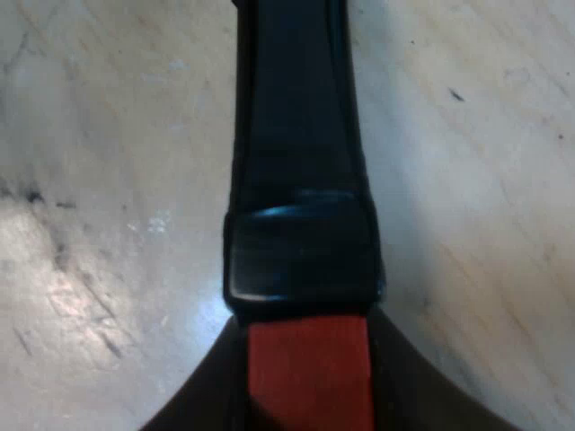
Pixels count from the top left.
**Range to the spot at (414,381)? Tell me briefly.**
Along the camera's viewing axis, the spot at (414,381) is 8.0 cm out.

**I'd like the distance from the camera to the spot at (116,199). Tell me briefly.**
In camera coordinates, the spot at (116,199) has a depth of 13.2 cm.

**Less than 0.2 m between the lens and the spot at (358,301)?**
Yes

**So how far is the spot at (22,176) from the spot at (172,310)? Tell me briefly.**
The distance of the spot at (22,176) from the spot at (172,310) is about 4.9 cm.

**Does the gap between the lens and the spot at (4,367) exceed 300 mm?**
No

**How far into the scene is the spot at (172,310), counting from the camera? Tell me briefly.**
The spot at (172,310) appears at a camera distance of 12.8 cm.

